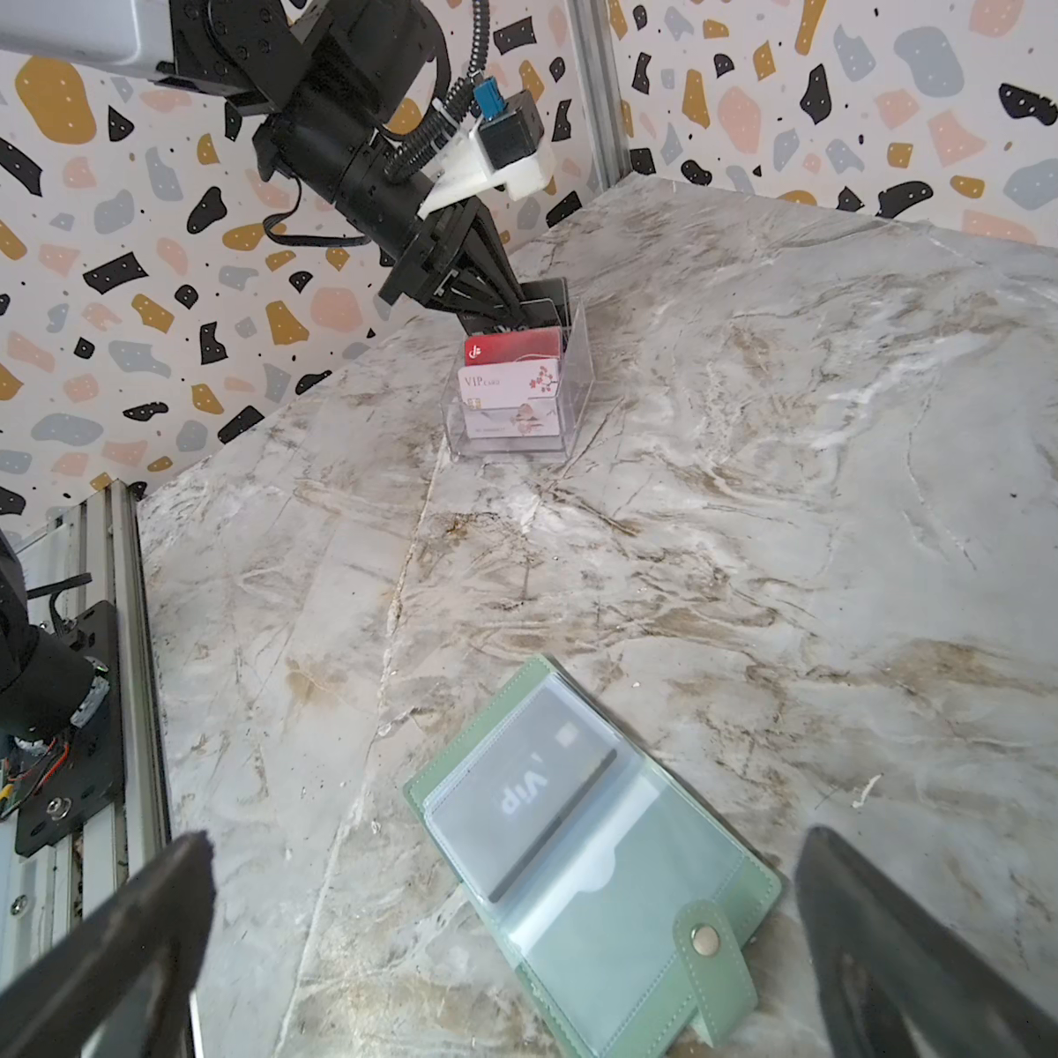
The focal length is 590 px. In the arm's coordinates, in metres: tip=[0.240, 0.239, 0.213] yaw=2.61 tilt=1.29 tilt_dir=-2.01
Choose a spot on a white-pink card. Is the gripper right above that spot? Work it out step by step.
White-pink card: pixel (510, 380)
Spot straight below the gripper: (657, 1048)
Error right in the picture ≈ -0.034 m
Error up in the picture ≈ 0.374 m
Picture right, in the arm's axes = (cos(yaw), sin(yaw)) = (cos(2.61), sin(2.61)) = (-0.862, 0.507)
Picture up, in the arm's axes = (-sin(yaw), cos(yaw)) = (-0.507, -0.862)
Move = error right × picture right + error up × picture up = -0.034 × (-0.862, 0.507) + 0.374 × (-0.507, -0.862) = (-0.160, -0.340) m
New position = tip + move = (0.240, 0.239) + (-0.160, -0.340) = (0.080, -0.101) m
Length of the move = √((-0.160)² + (-0.340)²) = 0.376 m
Lined up (within 0.02 m)? 0.376 ≥ 0.02, so no
